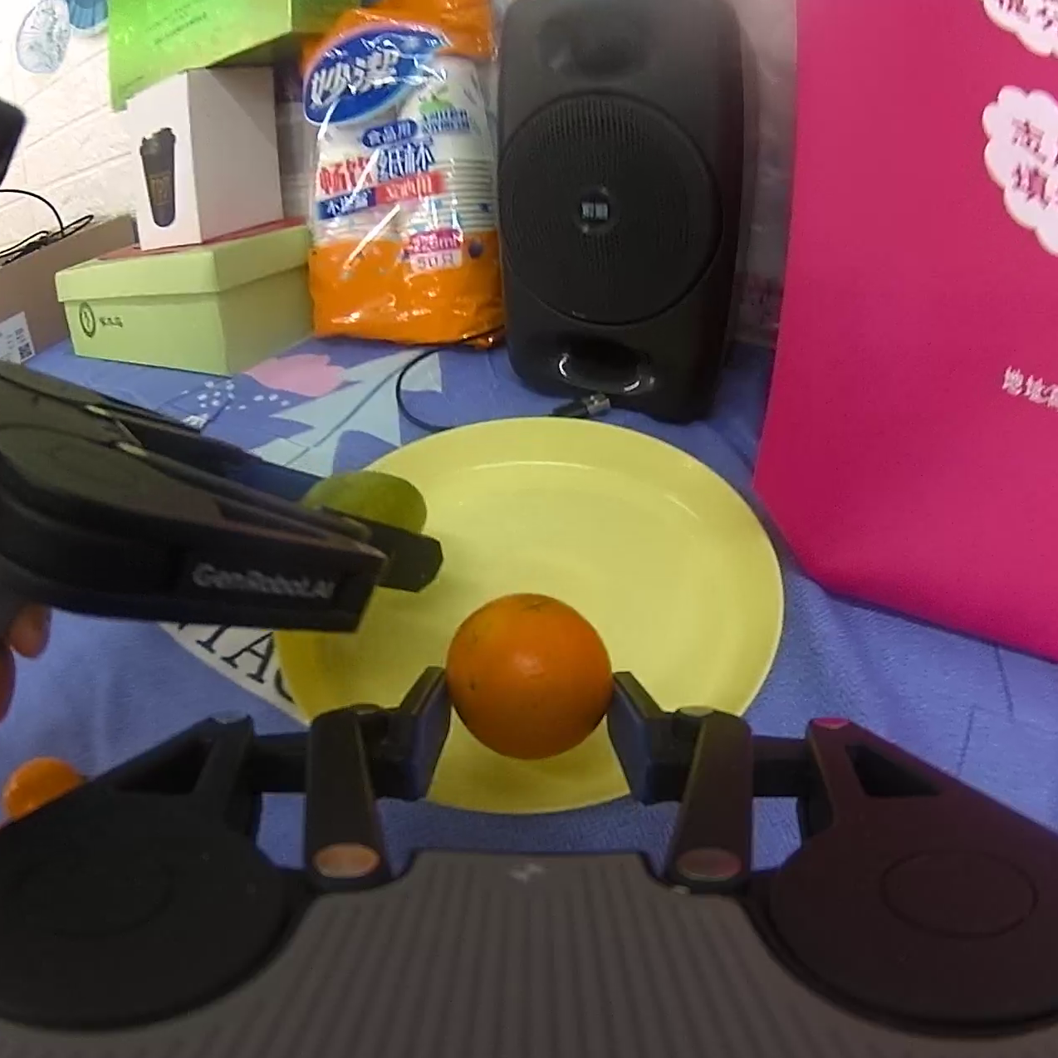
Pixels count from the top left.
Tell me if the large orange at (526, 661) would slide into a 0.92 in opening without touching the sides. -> No.
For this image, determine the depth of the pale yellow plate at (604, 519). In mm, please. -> Roughly 263 mm.
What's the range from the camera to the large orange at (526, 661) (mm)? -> Roughly 126 mm.
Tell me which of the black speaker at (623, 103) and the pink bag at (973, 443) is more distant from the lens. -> The black speaker.
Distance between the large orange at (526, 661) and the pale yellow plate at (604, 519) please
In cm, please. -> Roughly 14.5 cm.
